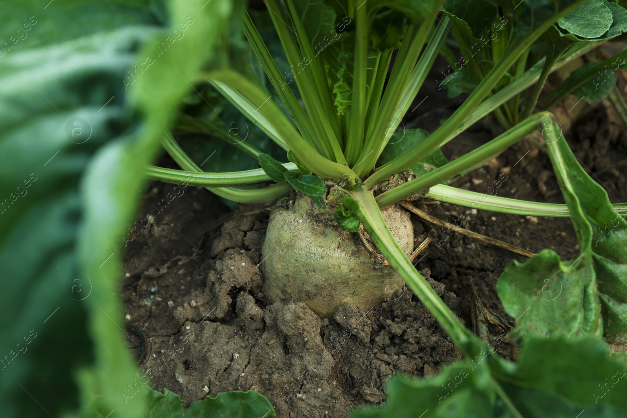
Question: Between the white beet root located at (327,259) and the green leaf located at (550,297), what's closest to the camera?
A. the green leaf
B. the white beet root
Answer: A

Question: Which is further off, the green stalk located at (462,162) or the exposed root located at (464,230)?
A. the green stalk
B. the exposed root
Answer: B

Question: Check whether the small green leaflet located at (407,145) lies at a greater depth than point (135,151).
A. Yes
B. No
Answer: A

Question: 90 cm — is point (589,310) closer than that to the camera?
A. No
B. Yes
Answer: B

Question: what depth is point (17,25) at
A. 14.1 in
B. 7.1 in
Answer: A

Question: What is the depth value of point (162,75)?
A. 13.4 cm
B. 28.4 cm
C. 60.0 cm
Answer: B

